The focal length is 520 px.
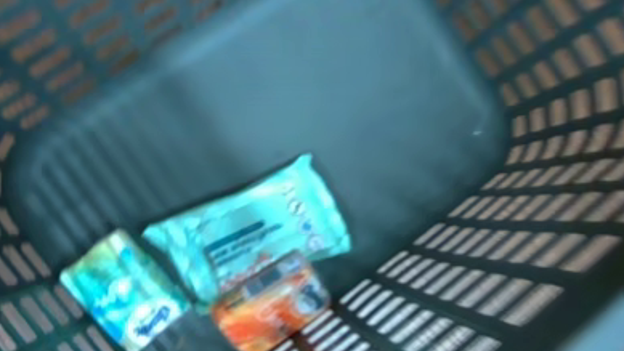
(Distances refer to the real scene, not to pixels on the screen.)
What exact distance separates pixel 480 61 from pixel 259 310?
26.3 centimetres

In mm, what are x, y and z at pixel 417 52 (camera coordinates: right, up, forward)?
(89, 103, 441)

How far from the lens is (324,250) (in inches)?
15.20

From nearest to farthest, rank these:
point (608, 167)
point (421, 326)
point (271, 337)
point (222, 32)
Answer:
point (421, 326), point (608, 167), point (271, 337), point (222, 32)

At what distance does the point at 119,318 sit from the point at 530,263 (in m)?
0.263

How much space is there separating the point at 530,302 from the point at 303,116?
249 millimetres

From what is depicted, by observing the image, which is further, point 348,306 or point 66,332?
point 348,306

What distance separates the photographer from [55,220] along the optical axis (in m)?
0.387

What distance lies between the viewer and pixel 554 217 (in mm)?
277

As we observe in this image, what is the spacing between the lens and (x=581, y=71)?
0.339 m

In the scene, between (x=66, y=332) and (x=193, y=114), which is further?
(x=193, y=114)

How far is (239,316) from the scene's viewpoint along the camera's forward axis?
0.346 metres

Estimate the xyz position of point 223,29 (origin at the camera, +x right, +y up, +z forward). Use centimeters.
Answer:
(-6.7, 11.2, 41.9)

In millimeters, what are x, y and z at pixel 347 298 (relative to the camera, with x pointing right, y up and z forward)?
(26, -91, 378)

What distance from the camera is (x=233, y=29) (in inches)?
16.58

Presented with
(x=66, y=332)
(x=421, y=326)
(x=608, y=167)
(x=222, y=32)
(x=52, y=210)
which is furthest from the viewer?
(x=222, y=32)

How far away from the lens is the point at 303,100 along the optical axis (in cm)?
42.2

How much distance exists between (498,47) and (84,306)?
355 millimetres

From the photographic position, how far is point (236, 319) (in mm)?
346

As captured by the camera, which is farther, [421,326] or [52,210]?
[52,210]

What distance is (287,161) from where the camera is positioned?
41.5 centimetres

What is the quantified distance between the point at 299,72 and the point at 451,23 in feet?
0.434

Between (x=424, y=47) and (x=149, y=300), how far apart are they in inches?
11.57
